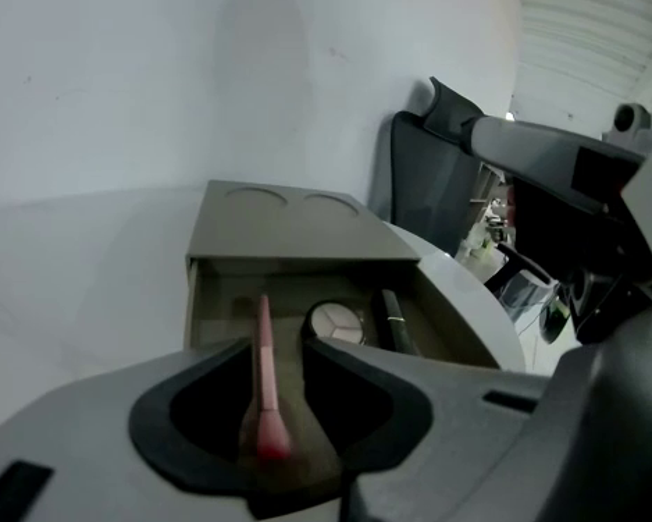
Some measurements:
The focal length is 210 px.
Which of the spot at pixel (351, 228) and the dark stick near (394, 322) is the camera farther from? -> the spot at pixel (351, 228)
How much more distant than the round compact near (337, 325) is the box near (294, 230)? Give it in inches. -> 1.7 inches
Give the depth of the spot at pixel (455, 149) relative to the camera. Give it in inches. -> 27.8 inches
For the spot at pixel (235, 45) and the spot at pixel (330, 188), which is farther from the camera? -> the spot at pixel (330, 188)
How far back from the lens is the spot at pixel (338, 267)? Give it in inches. -> 9.5 inches
the depth at the spot at pixel (193, 144)? Give it in inches. -> 11.3 inches
the camera and the spot at pixel (338, 315) less than 3 inches apart? True or false? -> false
